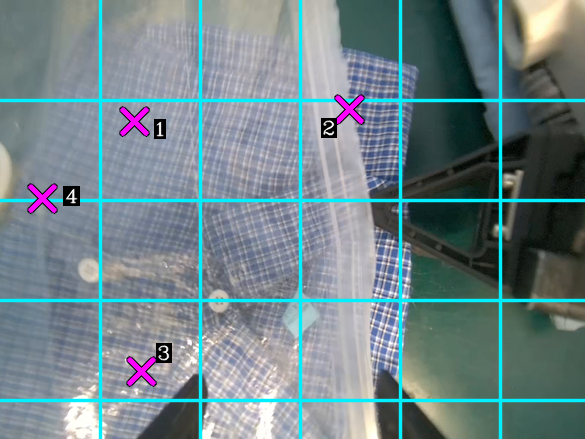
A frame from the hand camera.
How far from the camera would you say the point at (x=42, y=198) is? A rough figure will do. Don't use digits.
sixteen centimetres
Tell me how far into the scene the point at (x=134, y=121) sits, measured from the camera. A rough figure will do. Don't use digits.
sixteen centimetres
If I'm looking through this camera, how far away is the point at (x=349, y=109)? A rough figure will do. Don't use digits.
seventeen centimetres
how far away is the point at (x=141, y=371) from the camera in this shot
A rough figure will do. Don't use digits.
fifteen centimetres
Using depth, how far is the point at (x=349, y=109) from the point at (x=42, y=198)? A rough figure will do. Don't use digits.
twenty-one centimetres
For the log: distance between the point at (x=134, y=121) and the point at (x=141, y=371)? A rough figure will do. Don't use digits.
fifteen centimetres
